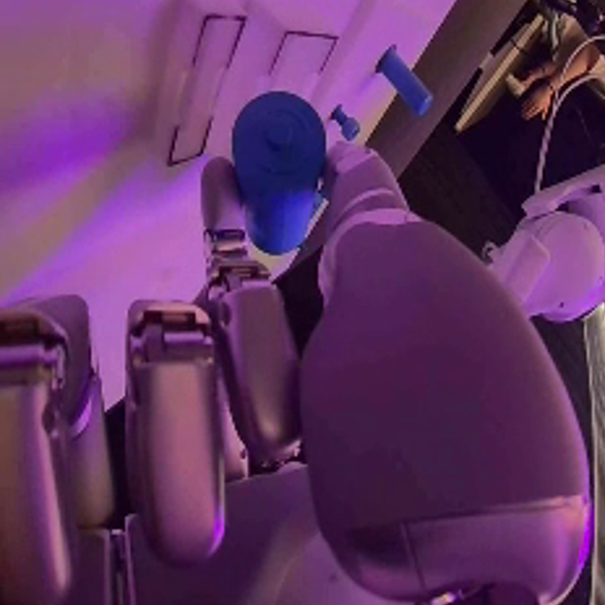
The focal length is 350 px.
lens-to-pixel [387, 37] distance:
8.4 in
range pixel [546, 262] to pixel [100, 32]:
13.1 in
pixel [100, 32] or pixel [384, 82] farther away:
pixel [384, 82]
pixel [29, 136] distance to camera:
3.3 in
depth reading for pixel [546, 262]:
10.4 in
